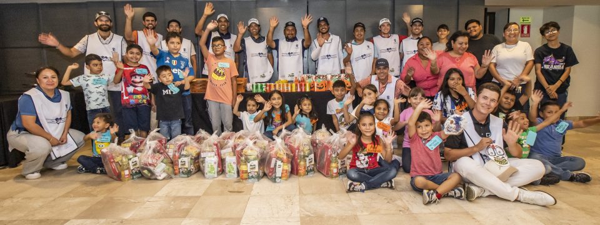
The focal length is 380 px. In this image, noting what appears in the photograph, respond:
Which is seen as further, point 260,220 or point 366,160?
point 366,160

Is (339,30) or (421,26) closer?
(421,26)

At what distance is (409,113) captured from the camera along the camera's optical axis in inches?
170

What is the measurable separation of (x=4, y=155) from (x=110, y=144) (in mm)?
1683

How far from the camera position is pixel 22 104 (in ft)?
13.9

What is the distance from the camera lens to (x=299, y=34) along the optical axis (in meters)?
8.02

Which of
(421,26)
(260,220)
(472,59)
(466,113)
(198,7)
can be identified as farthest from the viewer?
(198,7)

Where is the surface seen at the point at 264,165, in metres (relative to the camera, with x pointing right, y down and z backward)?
(-0.38, 0.56, -3.99)

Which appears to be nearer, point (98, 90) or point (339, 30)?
point (98, 90)

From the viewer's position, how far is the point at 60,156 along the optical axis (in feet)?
14.6

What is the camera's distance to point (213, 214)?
3051mm

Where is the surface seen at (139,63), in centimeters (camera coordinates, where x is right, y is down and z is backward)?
(-230, -70, -536)

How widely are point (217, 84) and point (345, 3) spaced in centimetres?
395

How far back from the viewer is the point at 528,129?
12.6 feet

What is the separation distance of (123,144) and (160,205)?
130 centimetres

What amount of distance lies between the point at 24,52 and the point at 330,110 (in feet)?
23.3

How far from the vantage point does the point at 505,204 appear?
3133 millimetres

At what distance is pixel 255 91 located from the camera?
5445 mm

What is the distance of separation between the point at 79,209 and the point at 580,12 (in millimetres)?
9964

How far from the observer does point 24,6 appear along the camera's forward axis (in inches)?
313

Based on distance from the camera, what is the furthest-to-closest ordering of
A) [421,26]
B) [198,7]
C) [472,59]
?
[198,7]
[421,26]
[472,59]

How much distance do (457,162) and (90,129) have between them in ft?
15.6

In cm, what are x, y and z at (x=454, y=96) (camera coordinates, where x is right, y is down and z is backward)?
(175, -18, -426)
